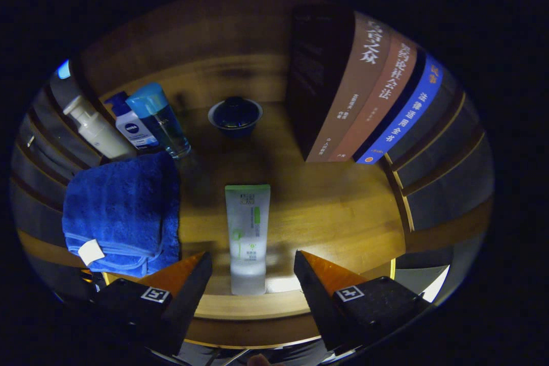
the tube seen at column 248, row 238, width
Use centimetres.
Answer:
4.4 centimetres
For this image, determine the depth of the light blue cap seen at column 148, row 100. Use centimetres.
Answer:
11.8 centimetres
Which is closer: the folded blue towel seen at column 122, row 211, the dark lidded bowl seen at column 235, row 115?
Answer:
the folded blue towel
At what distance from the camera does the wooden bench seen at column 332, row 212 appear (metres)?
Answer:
0.200 metres
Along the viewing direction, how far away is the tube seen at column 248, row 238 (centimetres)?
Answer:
18.2 centimetres
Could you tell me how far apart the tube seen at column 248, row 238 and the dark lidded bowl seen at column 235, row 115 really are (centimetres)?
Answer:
18.0 centimetres
